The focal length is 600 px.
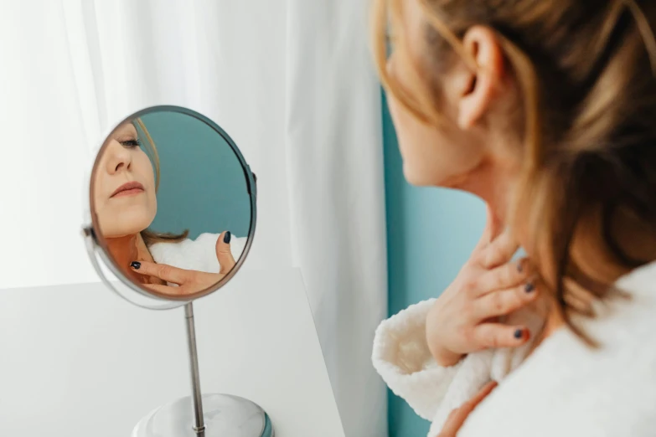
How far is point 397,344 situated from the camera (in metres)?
0.59

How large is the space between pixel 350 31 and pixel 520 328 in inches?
26.0

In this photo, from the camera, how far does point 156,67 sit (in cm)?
101

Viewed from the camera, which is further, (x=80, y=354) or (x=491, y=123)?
(x=80, y=354)

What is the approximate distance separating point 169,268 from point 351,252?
0.55 meters

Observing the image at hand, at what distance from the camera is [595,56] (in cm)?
31

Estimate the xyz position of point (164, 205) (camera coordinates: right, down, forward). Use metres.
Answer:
(-0.15, -0.01, 0.56)

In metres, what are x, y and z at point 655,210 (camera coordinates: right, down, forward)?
(0.19, 0.00, 0.35)

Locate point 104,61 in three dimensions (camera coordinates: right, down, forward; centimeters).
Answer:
(-38, -27, 102)

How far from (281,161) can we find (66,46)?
406 mm

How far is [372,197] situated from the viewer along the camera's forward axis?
40.6 inches

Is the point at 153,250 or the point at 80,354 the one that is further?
the point at 80,354

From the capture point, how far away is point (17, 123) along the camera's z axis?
41.2 inches

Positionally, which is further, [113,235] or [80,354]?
[80,354]

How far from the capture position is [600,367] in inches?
13.1

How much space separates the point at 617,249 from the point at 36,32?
98cm

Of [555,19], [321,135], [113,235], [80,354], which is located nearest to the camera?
[555,19]

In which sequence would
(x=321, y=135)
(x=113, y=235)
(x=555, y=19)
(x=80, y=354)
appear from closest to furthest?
(x=555, y=19) → (x=113, y=235) → (x=80, y=354) → (x=321, y=135)

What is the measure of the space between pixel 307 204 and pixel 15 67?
0.55m

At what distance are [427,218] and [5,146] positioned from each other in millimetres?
750

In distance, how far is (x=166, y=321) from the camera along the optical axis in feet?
2.71

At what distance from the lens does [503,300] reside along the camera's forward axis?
0.44 meters

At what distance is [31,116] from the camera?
104 cm
